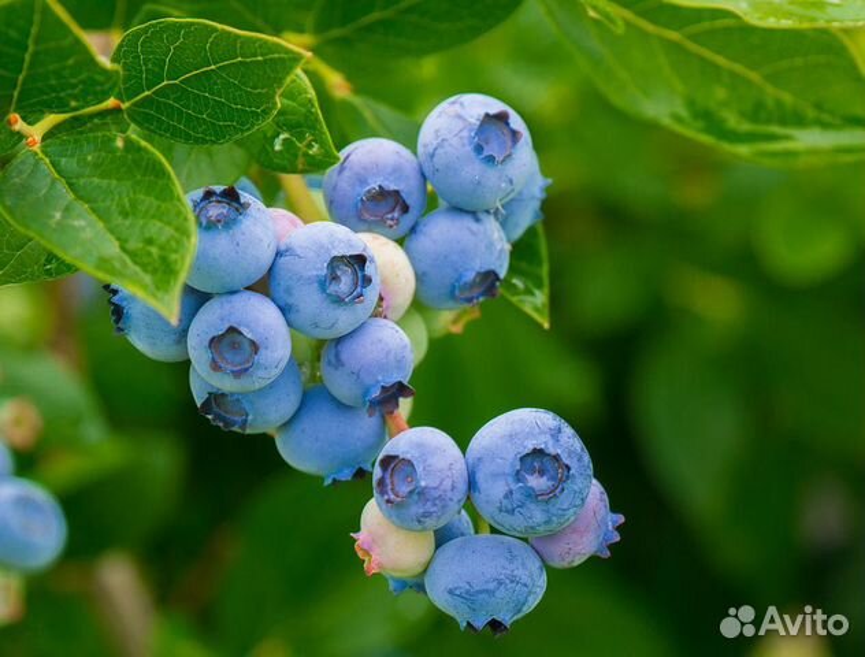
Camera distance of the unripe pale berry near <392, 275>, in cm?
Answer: I'd estimate 27.1 cm.
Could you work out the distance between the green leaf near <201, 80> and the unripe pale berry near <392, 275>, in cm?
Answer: Around 4.0 cm, point to point.
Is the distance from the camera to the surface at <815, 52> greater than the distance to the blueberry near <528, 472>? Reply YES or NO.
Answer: YES
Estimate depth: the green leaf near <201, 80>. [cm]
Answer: It's about 25.5 cm away.
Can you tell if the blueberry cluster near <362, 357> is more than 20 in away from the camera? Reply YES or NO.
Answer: NO
